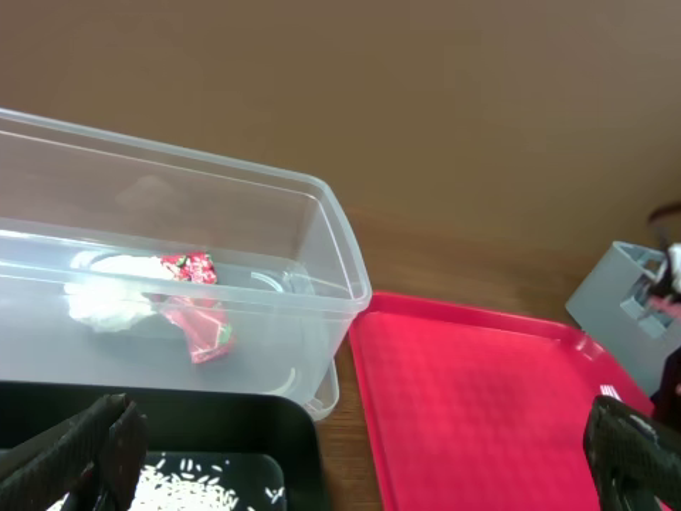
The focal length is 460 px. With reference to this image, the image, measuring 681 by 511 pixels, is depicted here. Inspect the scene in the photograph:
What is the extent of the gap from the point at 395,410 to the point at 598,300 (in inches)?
13.09

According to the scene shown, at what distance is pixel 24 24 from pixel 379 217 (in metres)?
0.443

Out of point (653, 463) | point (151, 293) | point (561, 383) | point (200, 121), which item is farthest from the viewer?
point (200, 121)

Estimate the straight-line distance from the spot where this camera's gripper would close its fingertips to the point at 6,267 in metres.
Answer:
0.193

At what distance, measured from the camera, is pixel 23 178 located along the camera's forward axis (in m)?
0.361

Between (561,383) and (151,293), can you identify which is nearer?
(151,293)

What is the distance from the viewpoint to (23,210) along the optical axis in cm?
37.5

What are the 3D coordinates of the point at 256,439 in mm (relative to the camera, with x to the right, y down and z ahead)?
(-49, 108, 273)

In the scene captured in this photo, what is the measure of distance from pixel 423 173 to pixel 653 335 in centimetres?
33.4

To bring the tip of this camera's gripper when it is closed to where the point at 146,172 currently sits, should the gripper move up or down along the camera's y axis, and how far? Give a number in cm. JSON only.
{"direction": "up", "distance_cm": 10.0}

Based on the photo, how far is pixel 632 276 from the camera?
494 millimetres

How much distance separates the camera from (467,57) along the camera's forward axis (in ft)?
1.817

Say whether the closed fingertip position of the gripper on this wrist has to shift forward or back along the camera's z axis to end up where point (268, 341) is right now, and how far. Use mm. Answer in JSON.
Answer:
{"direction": "forward", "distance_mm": 172}

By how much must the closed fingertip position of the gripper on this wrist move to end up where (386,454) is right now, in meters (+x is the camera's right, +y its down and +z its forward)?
(0.027, 0.099, 0.209)

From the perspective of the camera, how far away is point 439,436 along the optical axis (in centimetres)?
33.0

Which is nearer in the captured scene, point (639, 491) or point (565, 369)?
point (639, 491)

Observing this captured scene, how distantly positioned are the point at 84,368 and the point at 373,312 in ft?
0.823

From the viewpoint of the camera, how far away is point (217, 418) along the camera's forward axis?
26.2cm

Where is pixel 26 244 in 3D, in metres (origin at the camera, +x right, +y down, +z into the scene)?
(-0.247, -0.008, 0.373)

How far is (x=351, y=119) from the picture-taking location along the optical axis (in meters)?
0.574

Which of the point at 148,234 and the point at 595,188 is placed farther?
the point at 595,188

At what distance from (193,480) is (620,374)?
41.5 cm

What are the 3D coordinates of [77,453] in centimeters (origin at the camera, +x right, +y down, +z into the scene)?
(-4.3, 3.2, 7.7)

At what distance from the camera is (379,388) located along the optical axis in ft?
1.167

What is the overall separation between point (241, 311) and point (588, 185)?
620mm

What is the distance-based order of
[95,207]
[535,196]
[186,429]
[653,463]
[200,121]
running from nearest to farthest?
[653,463] → [186,429] → [95,207] → [200,121] → [535,196]

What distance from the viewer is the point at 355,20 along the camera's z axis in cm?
51.6
